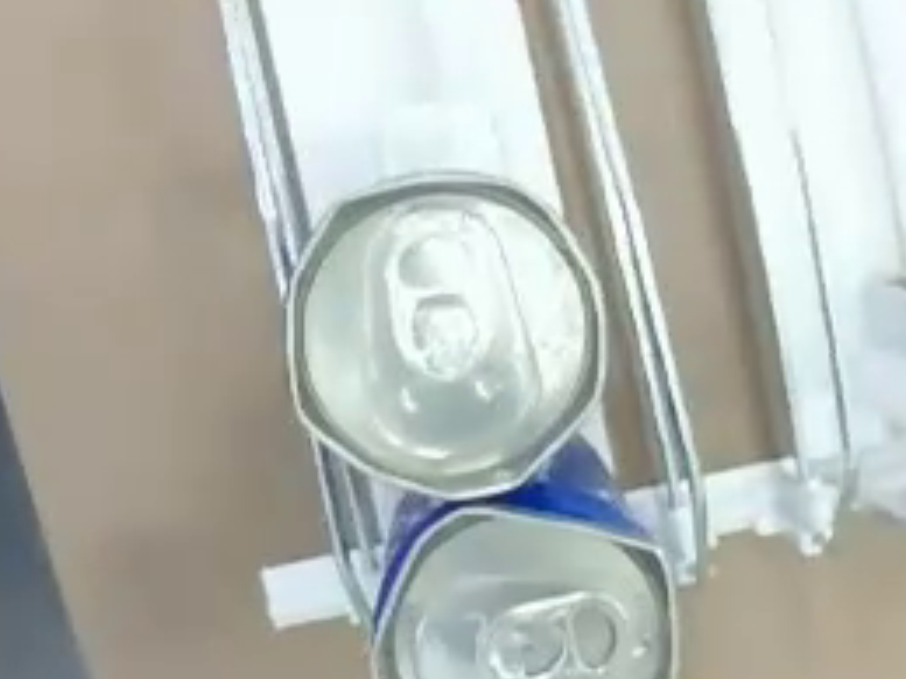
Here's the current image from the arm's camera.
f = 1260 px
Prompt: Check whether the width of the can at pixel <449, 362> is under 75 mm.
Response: Yes

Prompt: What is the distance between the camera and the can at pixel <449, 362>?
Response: Roughly 196 mm

